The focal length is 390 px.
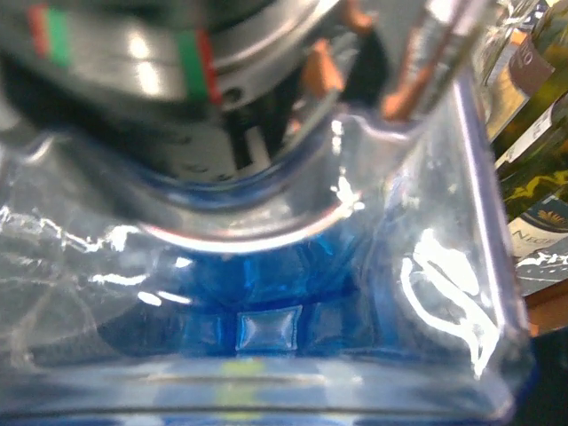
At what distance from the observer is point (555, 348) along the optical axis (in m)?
0.032

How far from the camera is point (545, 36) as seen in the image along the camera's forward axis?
10.35 inches

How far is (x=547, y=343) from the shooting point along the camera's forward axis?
0.033m

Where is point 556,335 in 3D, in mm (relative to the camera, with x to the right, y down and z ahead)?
(24, 11, 33)

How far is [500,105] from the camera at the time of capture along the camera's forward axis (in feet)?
1.006

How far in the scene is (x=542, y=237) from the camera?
0.887 feet

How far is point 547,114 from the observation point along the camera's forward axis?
0.240 m

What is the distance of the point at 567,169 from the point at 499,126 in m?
0.098

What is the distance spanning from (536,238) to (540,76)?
115mm

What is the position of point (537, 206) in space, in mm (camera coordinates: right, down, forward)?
(169, -4, 253)

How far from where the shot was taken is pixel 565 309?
26.6 cm

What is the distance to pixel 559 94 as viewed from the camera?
10.50 inches

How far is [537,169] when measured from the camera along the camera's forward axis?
24.5 cm

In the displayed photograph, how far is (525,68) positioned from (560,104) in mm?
59

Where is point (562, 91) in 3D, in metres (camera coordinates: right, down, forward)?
(0.194, -0.085, 0.265)
